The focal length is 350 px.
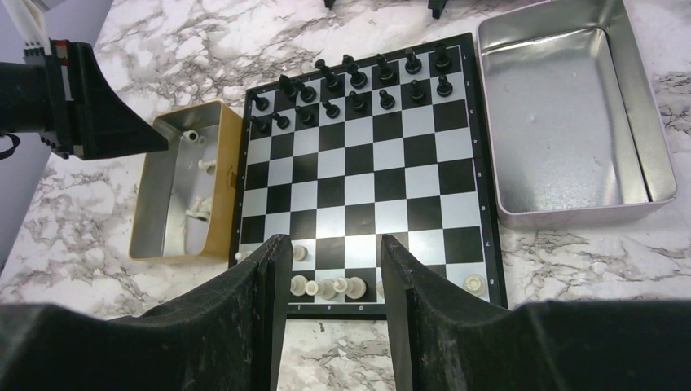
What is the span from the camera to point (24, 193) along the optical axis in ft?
2.07

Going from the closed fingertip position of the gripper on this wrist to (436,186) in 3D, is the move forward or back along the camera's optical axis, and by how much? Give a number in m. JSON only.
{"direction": "forward", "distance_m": 0.179}

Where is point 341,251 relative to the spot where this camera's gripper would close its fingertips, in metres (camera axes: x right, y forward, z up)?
(-0.001, 0.196, -0.033)

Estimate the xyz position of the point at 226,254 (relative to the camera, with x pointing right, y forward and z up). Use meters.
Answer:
(-0.136, 0.399, -0.064)

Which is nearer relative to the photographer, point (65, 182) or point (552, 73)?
point (552, 73)

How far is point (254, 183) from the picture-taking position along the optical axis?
40.8cm

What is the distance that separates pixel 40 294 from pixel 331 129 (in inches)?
20.00

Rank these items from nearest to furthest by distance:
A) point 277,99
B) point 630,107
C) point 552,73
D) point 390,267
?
point 390,267 < point 630,107 < point 552,73 < point 277,99

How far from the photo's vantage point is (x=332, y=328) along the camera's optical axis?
34.4cm

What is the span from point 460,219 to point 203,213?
11.85 inches

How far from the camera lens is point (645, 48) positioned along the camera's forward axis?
0.31 meters

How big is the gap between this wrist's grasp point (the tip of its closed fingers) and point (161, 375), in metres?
0.10

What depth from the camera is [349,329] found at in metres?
0.34

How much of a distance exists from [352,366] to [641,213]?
267mm

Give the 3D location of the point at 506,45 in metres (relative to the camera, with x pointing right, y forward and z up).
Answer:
(0.160, 0.353, 0.154)

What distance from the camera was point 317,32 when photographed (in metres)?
0.46

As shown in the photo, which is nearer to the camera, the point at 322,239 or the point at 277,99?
the point at 322,239

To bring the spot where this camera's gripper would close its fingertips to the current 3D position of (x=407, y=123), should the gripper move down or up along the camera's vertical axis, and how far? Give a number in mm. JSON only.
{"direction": "up", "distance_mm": 94}

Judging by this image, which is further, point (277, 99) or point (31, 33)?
point (277, 99)

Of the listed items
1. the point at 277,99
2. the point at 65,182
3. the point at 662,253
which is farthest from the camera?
the point at 65,182

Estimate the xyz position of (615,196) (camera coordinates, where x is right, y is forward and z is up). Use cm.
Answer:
(21.8, 28.5, 0.1)

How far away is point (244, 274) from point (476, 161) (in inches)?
10.74

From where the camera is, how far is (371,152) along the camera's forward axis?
0.36 m

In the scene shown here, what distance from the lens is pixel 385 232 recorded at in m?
0.33

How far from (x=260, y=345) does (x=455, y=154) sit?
277mm

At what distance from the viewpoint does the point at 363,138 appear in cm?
37.1

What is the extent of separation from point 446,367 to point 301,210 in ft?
1.07
